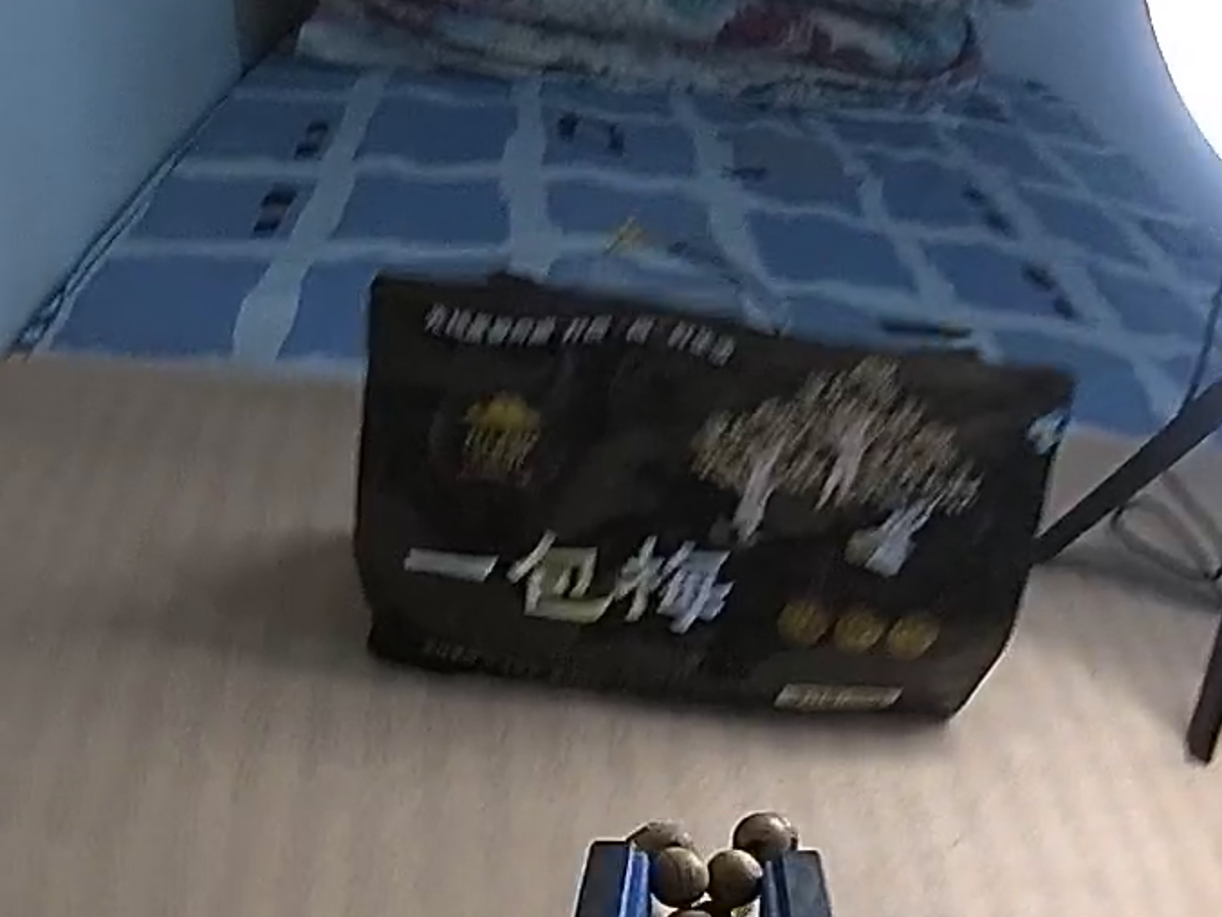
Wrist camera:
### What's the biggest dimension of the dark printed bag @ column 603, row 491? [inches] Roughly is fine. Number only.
9

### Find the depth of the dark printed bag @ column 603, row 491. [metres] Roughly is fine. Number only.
0.37

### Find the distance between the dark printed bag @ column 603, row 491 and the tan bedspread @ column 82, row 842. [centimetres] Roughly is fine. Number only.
21

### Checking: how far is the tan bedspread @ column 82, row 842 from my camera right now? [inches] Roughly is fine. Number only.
12

